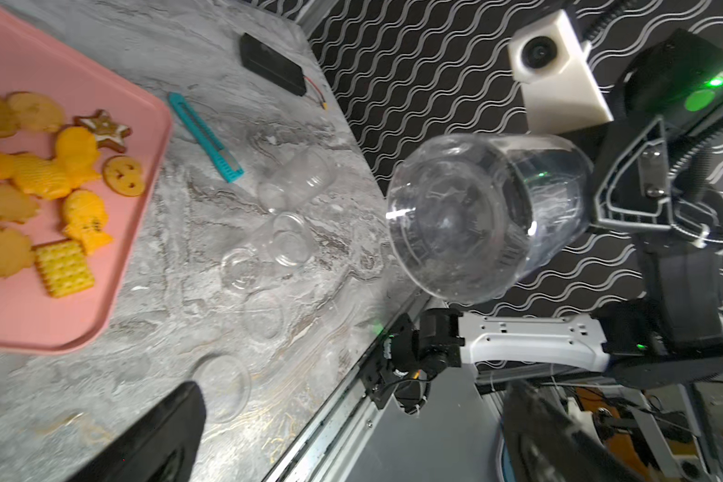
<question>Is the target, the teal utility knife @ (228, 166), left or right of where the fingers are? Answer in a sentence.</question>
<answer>Relative to the gripper, the teal utility knife is on the left.</answer>
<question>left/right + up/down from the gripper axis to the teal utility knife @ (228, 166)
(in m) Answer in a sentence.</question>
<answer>In the gripper's frame, pointing the fingers straight at the teal utility knife @ (228, 166) calls for a shift of 0.191 metres left and 0.048 metres down.</answer>
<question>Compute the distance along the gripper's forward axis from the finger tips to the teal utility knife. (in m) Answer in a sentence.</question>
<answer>For the fingertips to be even with the teal utility knife, the arm must advance 0.393 metres.</answer>
